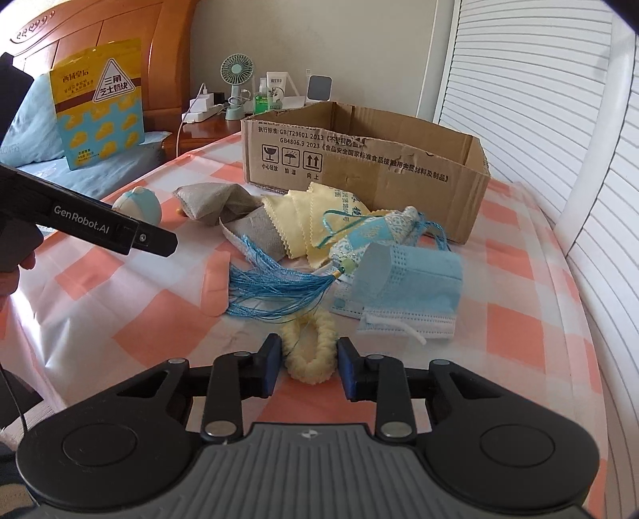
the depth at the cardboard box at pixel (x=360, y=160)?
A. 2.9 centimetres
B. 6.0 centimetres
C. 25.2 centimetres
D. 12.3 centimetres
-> C.
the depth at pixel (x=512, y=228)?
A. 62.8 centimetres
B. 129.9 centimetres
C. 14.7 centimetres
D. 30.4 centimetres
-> D.
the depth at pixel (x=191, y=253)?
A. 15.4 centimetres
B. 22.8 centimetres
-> B.
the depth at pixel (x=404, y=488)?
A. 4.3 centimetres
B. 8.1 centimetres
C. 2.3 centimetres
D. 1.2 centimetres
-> A.
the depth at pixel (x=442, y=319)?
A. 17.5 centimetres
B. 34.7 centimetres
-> A.
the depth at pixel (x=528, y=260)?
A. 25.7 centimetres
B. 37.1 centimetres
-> A.
